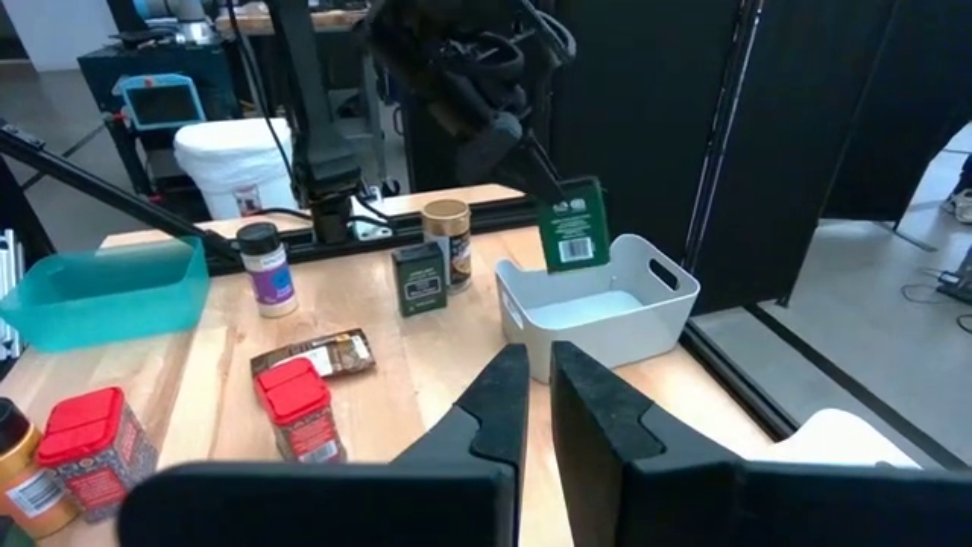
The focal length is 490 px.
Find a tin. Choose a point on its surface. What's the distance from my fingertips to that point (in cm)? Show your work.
Where the fingertips would meet: at (537, 359), depth ≈ 10.9 cm
Tin: at (573, 225), depth ≈ 44.4 cm
Ahead = object depth − fingertip depth = 44.4 − 10.9 = 33.5 cm
Right of the fingertips ≈ 6.5 cm
Down from the fingertips ≈ -6.4 cm
Total distance = √(ahead² + right² + down²) = √(33.5² + 6.5² + (-6.4)²) = 34.7 cm
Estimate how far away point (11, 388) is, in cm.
51.1
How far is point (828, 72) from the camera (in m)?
1.46
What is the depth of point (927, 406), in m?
1.55
